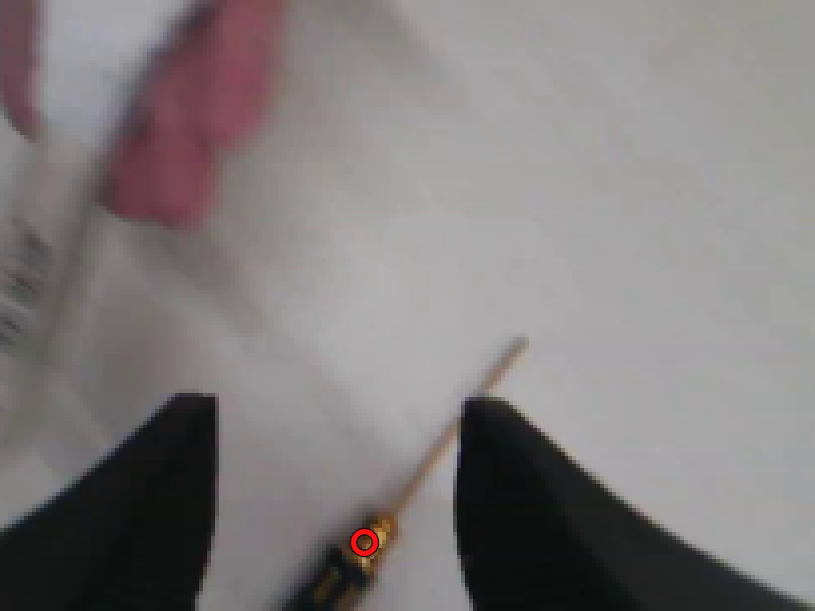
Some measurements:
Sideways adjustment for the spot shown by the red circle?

Right 1.1 centimetres

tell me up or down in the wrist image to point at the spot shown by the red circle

Down

